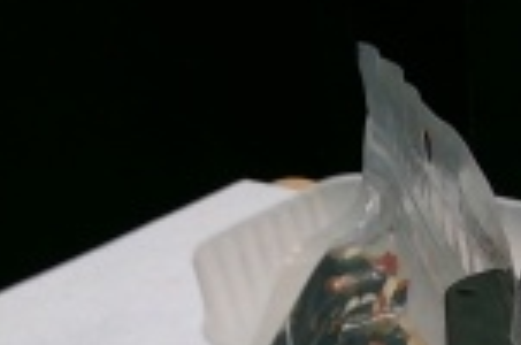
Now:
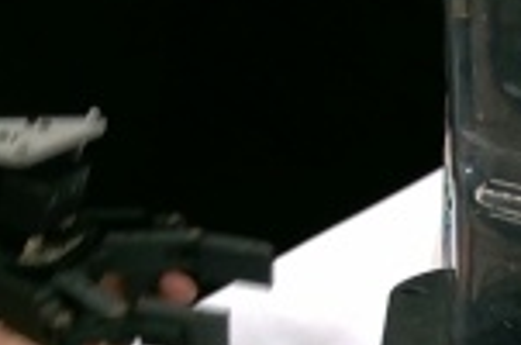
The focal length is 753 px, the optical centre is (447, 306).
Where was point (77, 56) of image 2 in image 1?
out of view
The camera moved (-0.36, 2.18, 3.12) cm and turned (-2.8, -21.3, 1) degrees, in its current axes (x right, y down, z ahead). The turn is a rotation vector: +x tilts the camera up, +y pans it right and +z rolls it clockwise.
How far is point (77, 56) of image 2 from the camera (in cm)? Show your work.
Match in image 1: out of view, so can't triangulate
Depth by eye ≈ 106.5 cm
